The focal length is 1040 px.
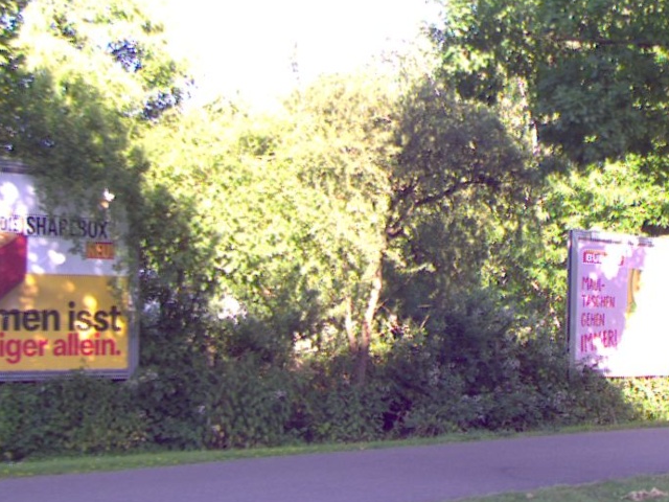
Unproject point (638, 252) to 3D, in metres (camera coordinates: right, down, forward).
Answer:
(6.32, 0.04, 21.71)

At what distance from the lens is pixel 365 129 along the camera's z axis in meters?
15.8

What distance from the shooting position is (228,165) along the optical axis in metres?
14.5

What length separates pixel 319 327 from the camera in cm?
1742

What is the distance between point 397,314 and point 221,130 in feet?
16.8

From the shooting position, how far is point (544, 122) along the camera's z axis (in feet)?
32.6

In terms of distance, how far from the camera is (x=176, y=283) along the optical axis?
1429cm

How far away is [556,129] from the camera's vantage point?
32.3ft

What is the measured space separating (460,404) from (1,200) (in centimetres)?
789

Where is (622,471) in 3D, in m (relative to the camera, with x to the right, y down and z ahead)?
(3.10, 2.27, 11.02)

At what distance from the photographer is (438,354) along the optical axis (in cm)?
1881

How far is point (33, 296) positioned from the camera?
13.8m

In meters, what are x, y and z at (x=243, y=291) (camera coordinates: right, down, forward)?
(-1.29, 0.56, 14.67)

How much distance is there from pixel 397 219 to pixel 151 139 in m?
4.08

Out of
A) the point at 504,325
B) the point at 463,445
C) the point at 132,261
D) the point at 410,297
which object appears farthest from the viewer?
the point at 504,325

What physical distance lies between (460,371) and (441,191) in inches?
123

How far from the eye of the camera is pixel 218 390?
14.3 m

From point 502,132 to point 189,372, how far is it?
18.6 ft

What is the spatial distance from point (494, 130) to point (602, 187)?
9.04 metres

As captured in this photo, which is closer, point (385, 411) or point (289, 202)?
point (289, 202)

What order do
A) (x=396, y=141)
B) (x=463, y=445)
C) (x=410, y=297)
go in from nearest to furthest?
(x=463, y=445)
(x=396, y=141)
(x=410, y=297)

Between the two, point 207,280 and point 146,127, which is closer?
point 207,280

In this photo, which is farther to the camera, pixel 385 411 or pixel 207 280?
pixel 385 411
